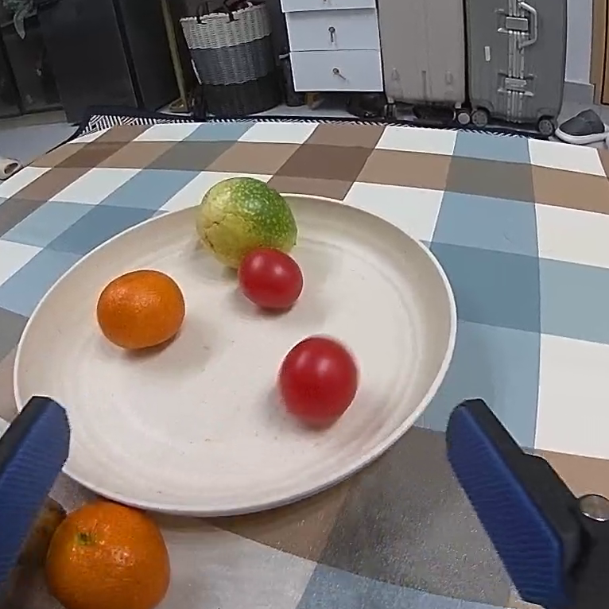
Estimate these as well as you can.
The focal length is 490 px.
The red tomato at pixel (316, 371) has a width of 2.9 cm.
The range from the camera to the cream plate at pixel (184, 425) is 19.1 cm.
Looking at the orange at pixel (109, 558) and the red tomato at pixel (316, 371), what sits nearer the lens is the orange.
